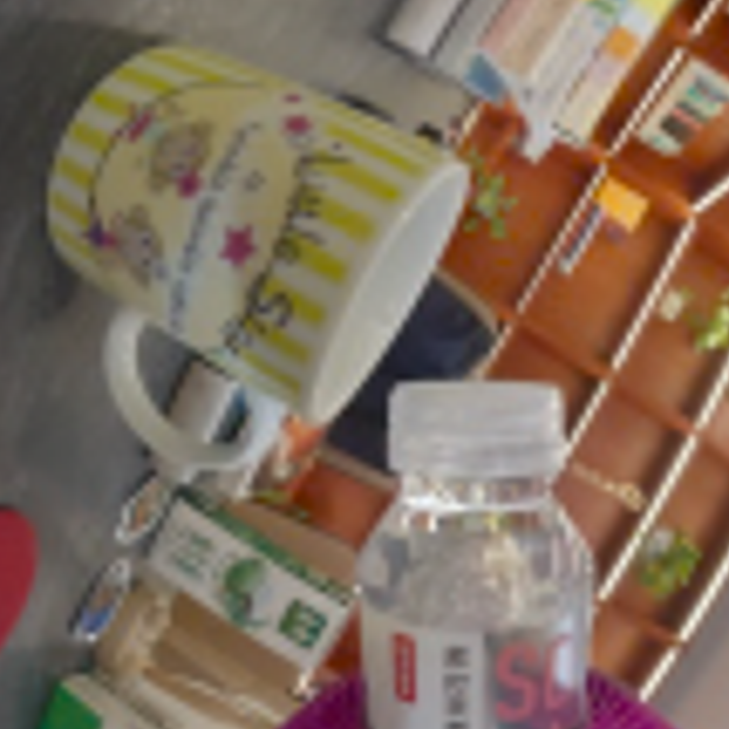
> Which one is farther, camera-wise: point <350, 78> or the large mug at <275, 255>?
point <350, 78>
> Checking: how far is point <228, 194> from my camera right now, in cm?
12.2 centimetres
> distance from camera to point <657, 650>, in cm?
210.9 centimetres
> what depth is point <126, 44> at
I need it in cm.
13.3 centimetres
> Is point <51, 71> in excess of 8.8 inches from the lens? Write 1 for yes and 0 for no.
0
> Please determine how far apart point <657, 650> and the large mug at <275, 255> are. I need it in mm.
2653 millimetres
